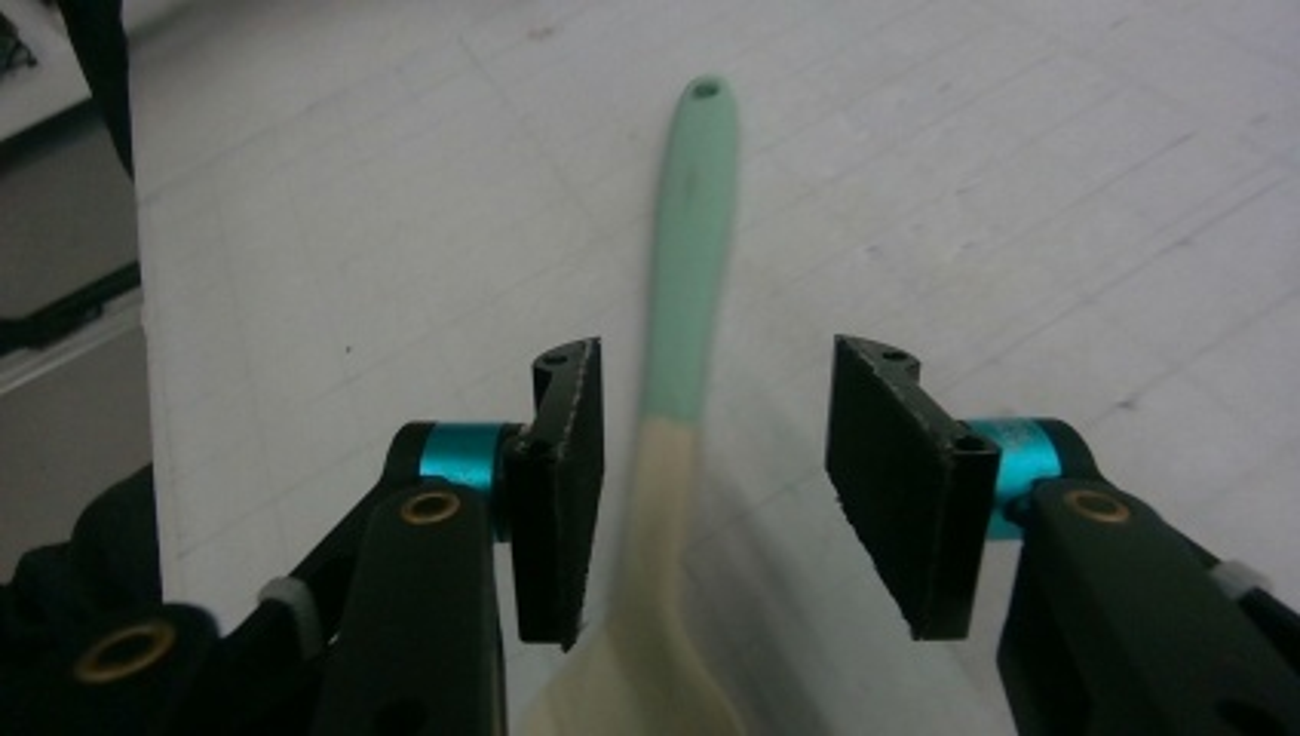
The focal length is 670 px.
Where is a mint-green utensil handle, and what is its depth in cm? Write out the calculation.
Position in the image: (697, 179)
Edge pixels: (655, 244), (725, 252)
Size in the image = sqrt((725 - 655)^2 + (252 - 244)^2) = 70 px
Actual size ≈ 1.7 cm
Distance from the camera = focal length * actual size / size in the image = 670 * 1.7 / 70 = 16.3 cm
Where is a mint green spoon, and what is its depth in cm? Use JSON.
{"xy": [633, 685], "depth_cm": 11.2}
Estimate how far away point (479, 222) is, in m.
0.178
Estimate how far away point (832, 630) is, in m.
0.109
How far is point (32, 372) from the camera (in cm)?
125.2
